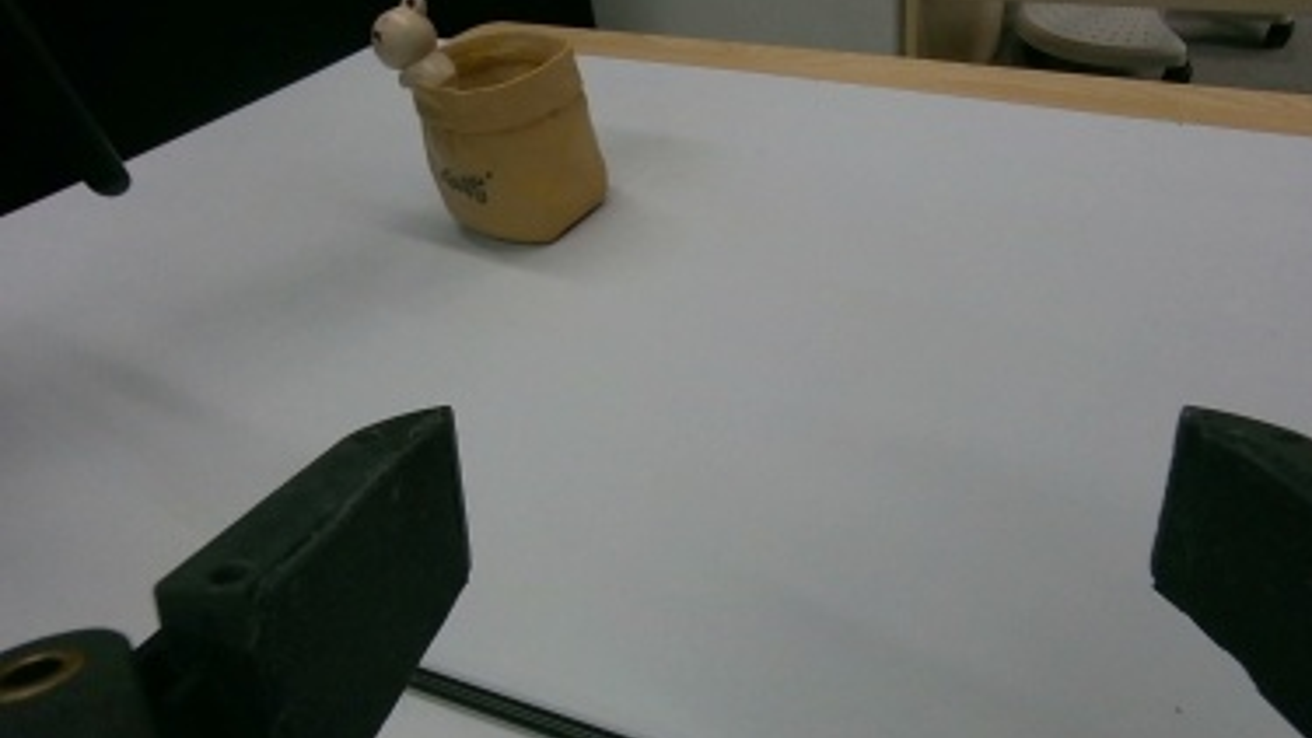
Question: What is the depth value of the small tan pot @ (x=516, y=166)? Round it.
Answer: The depth is 13 inches.

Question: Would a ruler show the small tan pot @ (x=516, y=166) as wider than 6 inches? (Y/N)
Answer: N

